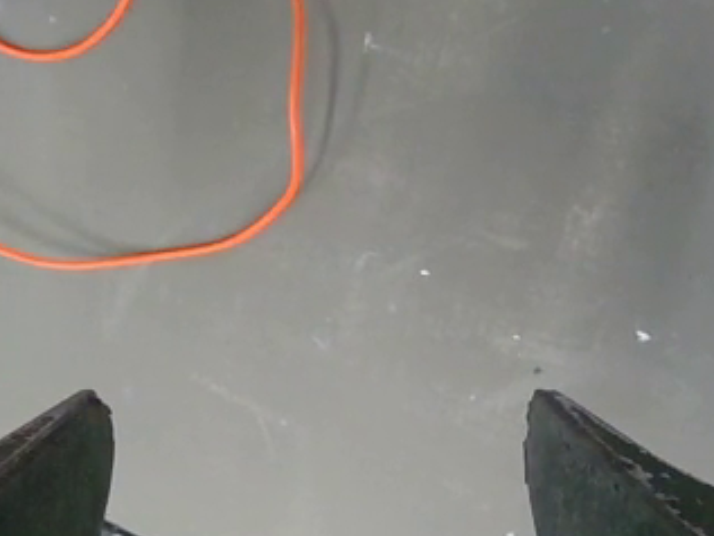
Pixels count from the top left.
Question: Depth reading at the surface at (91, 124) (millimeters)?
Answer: 251mm.

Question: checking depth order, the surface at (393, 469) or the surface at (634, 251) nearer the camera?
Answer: The surface at (634, 251) is closer.

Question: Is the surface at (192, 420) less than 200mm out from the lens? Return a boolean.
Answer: false

